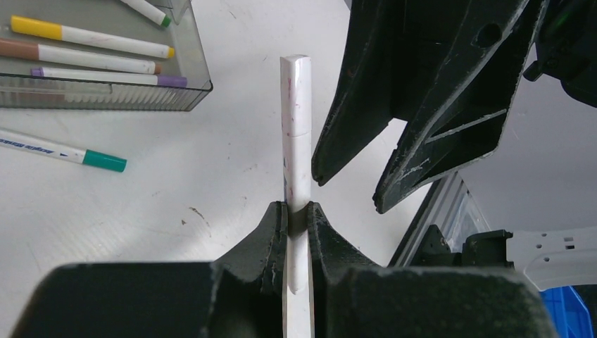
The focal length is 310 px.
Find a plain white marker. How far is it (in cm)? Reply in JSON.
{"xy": [295, 65], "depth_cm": 11.4}
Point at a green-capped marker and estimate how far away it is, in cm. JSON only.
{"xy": [104, 161], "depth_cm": 25.1}
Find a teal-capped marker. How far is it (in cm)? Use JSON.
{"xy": [19, 141], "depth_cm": 22.0}
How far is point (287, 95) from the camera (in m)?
0.12
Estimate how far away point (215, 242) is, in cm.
30.2
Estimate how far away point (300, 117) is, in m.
0.12
